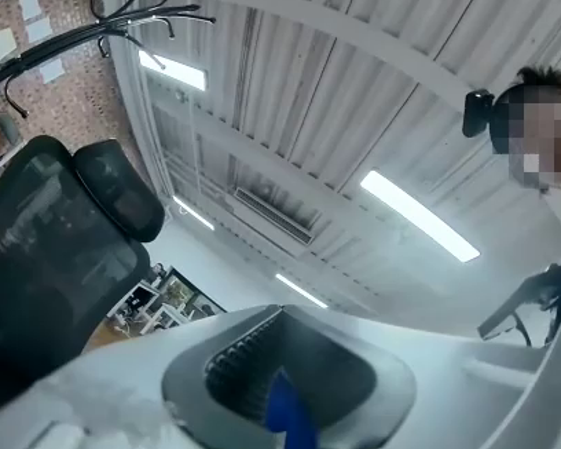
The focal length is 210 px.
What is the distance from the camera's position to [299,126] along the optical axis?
1.93m

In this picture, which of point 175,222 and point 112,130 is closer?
point 112,130

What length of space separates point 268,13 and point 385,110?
1.28 metres

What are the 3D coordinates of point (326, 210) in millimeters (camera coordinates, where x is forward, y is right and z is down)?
(2271, 512, -155)

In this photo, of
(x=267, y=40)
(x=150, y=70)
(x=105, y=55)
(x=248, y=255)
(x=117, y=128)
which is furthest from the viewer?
(x=248, y=255)

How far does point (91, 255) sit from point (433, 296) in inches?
136.29

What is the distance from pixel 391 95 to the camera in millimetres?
1301

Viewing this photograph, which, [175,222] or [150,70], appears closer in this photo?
[150,70]

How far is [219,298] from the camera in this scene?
154.71 inches

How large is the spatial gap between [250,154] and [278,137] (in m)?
0.40

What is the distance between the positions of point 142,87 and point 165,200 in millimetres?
2443

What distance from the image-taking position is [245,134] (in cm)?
238.8

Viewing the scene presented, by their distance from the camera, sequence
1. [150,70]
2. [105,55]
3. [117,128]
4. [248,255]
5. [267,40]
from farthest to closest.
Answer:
[248,255] > [117,128] > [150,70] > [267,40] > [105,55]

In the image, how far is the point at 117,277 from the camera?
0.50 metres

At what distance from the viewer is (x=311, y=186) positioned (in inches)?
89.35

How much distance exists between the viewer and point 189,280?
398.0cm

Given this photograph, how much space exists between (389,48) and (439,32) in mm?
388

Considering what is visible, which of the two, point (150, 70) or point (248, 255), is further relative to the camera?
point (248, 255)

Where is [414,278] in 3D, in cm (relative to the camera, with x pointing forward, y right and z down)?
(258.3, 183.1, 78.5)

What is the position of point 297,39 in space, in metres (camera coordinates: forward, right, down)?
(1.294, 0.150, -1.493)

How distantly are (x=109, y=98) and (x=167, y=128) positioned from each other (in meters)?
1.01

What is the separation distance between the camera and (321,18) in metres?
0.97

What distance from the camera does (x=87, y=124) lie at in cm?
205.9
